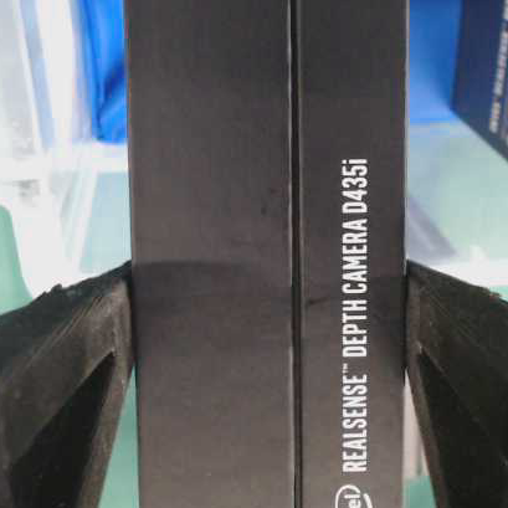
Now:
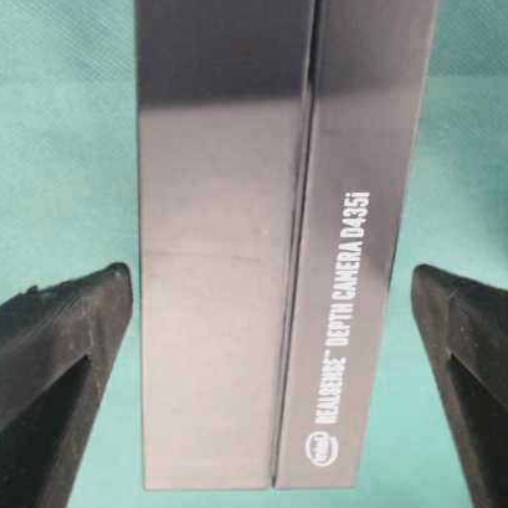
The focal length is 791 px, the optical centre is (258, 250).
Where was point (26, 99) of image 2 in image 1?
hidden
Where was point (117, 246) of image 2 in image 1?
hidden
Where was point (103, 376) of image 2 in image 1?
on the gripper
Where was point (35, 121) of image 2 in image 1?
hidden
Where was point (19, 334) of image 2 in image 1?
on the gripper
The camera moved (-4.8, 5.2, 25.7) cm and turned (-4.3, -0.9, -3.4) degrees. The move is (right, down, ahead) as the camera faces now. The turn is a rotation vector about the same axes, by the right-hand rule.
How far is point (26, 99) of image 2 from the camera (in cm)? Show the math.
Match in image 1: hidden, so can't triangulate
Depth ≈ 22.7 cm
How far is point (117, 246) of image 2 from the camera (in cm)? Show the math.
Match in image 1: hidden, so can't triangulate
Depth ≈ 25.5 cm
